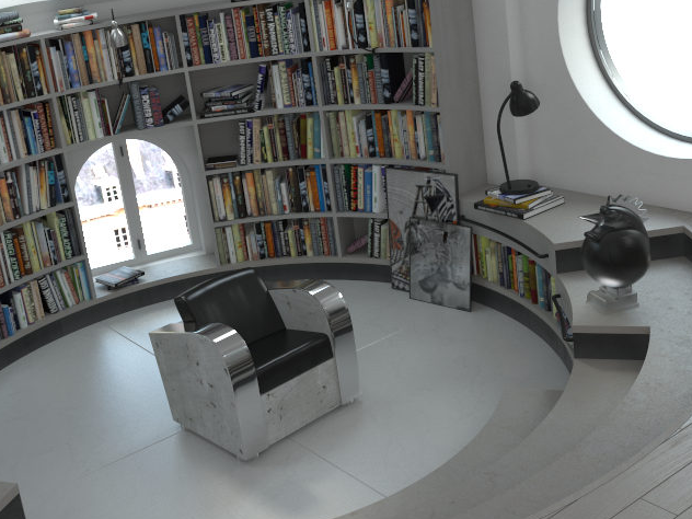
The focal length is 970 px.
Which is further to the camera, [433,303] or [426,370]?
[433,303]

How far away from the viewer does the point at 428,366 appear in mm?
5672

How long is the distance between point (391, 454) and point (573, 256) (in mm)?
1477

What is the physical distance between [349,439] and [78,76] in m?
3.12

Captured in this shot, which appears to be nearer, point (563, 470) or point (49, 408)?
point (563, 470)

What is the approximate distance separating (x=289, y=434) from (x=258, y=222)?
2348 mm

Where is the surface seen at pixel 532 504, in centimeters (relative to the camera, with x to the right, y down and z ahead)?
(64, 84, 349)

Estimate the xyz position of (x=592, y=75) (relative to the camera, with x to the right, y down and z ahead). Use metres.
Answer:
(1.49, -1.12, 5.94)

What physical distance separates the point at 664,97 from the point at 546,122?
62.0ft

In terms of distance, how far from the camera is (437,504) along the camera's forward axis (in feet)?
12.6

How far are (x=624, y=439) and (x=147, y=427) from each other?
2.64m

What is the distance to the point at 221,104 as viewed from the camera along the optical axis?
266 inches

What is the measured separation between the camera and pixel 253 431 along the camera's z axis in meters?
4.87

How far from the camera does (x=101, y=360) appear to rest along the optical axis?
623 centimetres

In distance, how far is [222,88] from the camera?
22.6 feet

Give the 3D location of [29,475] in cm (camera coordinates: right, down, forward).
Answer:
(-164, 112, 501)

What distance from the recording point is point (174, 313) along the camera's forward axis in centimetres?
683

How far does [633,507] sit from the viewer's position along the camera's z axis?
3136 millimetres

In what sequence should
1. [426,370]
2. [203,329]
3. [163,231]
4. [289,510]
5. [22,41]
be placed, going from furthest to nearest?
[163,231] > [22,41] > [426,370] > [203,329] > [289,510]

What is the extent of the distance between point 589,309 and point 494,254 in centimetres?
133

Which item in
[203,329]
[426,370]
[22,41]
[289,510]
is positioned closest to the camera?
[289,510]

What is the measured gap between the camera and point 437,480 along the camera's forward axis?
4.30 metres
